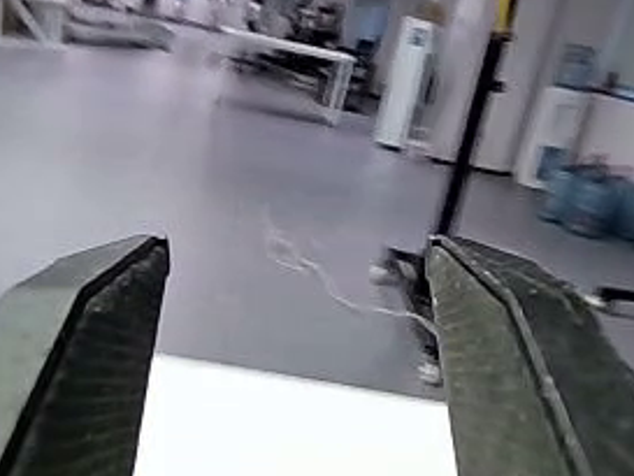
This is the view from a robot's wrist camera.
From the lens, point (593, 370) is about 3 inches away.
The estimated depth of point (121, 291) from the camera is 3 inches.
The image puts point (505, 400) at a depth of 3 inches.
In this image, the depth of point (530, 433) is roughly 3 inches.
The distance separating point (505, 400) and point (24, 384) is roughly 2 inches.
